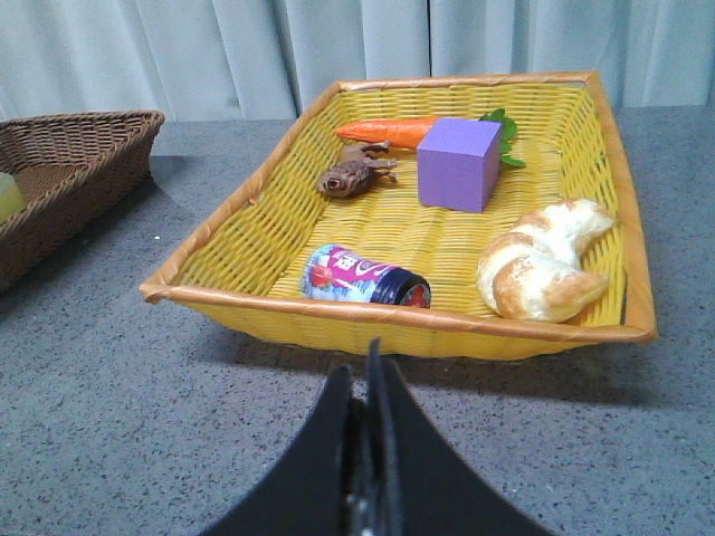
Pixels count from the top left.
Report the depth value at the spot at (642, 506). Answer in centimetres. 26.0 cm from the camera.
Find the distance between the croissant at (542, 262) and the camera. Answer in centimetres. The depth is 32.8 cm.
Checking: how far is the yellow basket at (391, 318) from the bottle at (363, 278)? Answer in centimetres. approx 5.6 cm
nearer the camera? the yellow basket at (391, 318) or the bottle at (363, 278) Closer: the yellow basket
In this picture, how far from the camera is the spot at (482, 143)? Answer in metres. Around 0.469 m.
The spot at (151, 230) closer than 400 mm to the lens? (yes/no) No
